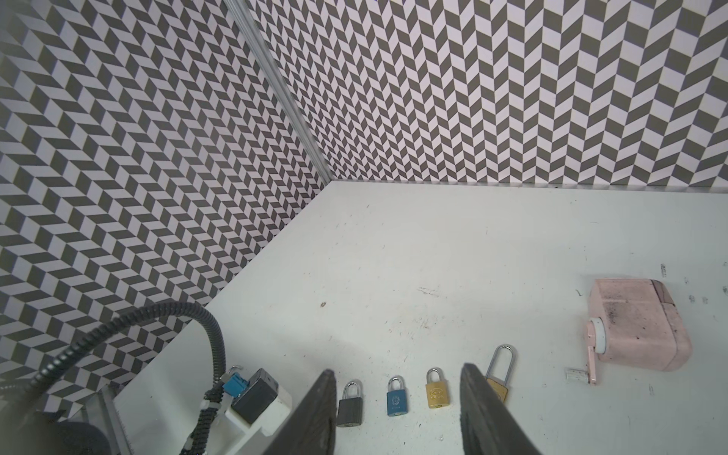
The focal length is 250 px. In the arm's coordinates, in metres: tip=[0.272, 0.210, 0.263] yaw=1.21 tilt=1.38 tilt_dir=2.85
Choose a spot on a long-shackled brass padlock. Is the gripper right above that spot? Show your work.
Long-shackled brass padlock: at (499, 374)
Spot straight below the gripper: below the picture
Offset right in the picture: about 0.057 m
Offset up in the picture: about 0.102 m
Picture right, in the arm's axes = (cos(yaw), sin(yaw)) = (cos(1.21), sin(1.21)) = (0.353, 0.936)
Picture up, in the arm's axes = (-sin(yaw), cos(yaw)) = (-0.936, 0.353)
Move = offset right * picture right + offset up * picture up = 0.057 * (0.353, 0.936) + 0.102 * (-0.936, 0.353) = (-0.075, 0.089) m
Target = tip + move = (0.272, 0.210) + (-0.075, 0.089) = (0.197, 0.299) m
Distance to move = sqrt((-0.075)^2 + 0.089^2) = 0.116 m
Lined up (within 0.02 m)? 0.116 >= 0.02, so no
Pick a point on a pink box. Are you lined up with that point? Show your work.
Pink box: at (638, 327)
Spot straight below the gripper: below the picture
Offset right in the picture: about 0.191 m
Offset up in the picture: about 0.100 m
Picture right, in the arm's axes = (cos(yaw), sin(yaw)) = (cos(1.21), sin(1.21)) = (0.353, 0.936)
Picture up, in the arm's axes = (-sin(yaw), cos(yaw)) = (-0.936, 0.353)
Move = offset right * picture right + offset up * picture up = 0.191 * (0.353, 0.936) + 0.100 * (-0.936, 0.353) = (-0.026, 0.214) m
Target = tip + move = (0.272, 0.210) + (-0.026, 0.214) = (0.246, 0.424) m
Distance to move = sqrt((-0.026)^2 + 0.214^2) = 0.216 m
Lined up (within 0.02 m)? 0.216 >= 0.02, so no
